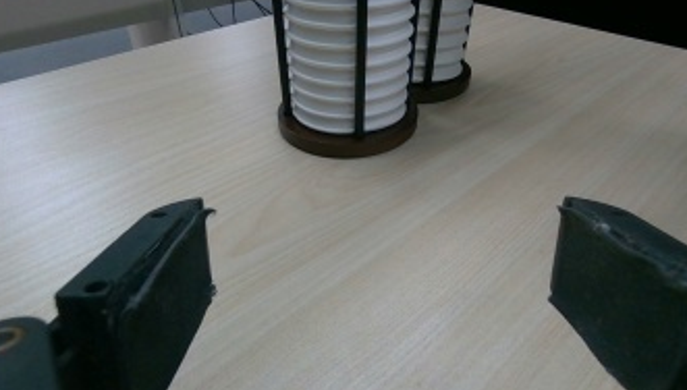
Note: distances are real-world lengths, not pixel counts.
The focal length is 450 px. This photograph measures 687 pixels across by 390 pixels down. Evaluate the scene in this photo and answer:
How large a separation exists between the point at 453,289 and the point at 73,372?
0.179 meters

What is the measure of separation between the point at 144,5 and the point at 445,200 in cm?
148.3

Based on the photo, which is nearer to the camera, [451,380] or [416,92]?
[451,380]

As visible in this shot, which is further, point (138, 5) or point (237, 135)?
point (138, 5)

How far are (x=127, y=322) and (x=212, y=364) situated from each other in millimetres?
133

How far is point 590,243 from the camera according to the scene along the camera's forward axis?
0.276ft

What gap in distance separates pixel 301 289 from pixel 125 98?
270mm

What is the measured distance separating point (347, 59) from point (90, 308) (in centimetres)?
23.5

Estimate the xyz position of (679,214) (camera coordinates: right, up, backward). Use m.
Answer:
(0.195, -0.011, -0.257)

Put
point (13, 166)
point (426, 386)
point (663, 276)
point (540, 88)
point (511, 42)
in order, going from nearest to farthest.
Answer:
point (663, 276) → point (426, 386) → point (13, 166) → point (540, 88) → point (511, 42)

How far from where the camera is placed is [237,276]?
0.736 feet

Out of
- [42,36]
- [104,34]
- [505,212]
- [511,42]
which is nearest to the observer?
[505,212]

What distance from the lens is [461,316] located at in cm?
20.4

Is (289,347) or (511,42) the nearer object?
(289,347)

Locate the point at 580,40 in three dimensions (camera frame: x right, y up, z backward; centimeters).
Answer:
(26.1, 17.0, -48.9)

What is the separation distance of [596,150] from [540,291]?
150 millimetres

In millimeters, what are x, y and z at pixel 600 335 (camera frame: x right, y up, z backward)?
(48, -26, -83)

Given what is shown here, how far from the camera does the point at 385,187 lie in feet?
0.920

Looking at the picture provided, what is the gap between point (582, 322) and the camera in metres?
0.088

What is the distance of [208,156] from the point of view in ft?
1.021

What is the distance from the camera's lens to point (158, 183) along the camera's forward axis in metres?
0.287

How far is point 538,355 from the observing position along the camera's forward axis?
0.187 metres

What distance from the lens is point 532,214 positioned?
259mm
